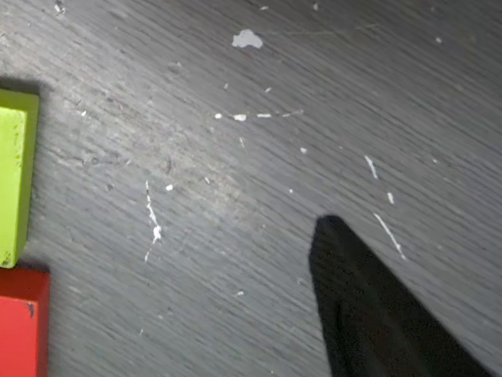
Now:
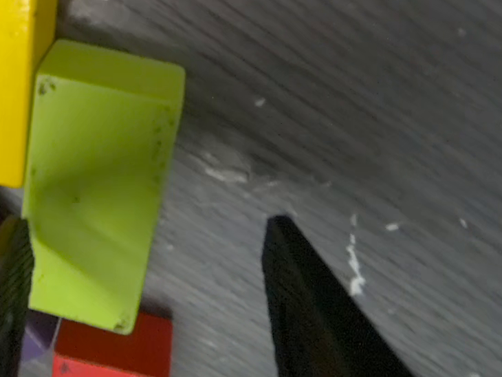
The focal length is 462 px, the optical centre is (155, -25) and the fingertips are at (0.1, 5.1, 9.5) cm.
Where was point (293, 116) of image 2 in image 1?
[102, 120]
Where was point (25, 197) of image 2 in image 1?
out of view
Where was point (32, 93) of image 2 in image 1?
out of view
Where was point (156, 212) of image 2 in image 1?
[28, 188]
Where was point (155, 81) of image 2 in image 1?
[19, 102]
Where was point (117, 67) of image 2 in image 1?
out of view
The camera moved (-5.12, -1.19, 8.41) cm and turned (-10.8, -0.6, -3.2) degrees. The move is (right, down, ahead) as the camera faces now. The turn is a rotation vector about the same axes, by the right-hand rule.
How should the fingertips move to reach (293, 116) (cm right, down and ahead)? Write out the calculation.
Same point in image 1: (102, 120)
Lens distortion: small
Corrected for the turn = (102, 120) rotated by (10.8, 0.6, 3.2) degrees = (104, 26)
Parallax in x = 104 − 293 = -189 px
Pixels from centre = 104 − 155 = -51 px
Depth = (focal length × move right − pixels from centre × move ahead) ÷ parallax = (462 × (-5.12) − (-51) × 8.41) ÷ (-189) = (-2365.44 − (-428.91)) ÷ (-189) = -1936.53 ÷ (-189) = 10.2 cm
Right of the camera ≈ 3.1 cm
Down from the camera ≈ 2.9 cm
Offset = (right, down, depth) − fingertips = (3.1, 2.9, 10.2) − (0.1, 5.1, 9.5) = (3.0, -2.2, 0.7) cm
Would the fingertips close on that exact spot? no
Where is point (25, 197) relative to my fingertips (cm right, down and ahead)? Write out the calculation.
Same point in image 1: out of view, so can't triangulate
Depth ≈ 9.9 cm
Right of the camera ≈ -2.8 cm
Down from the camera ≈ 4.4 cm
Offset = (right, down, depth) − fingertips = (-2.8, 4.4, 9.9) − (0.1, 5.1, 9.5) = (-2.9, -0.7, 0.4) cm
Would the fingertips close on that exact spot? maybe
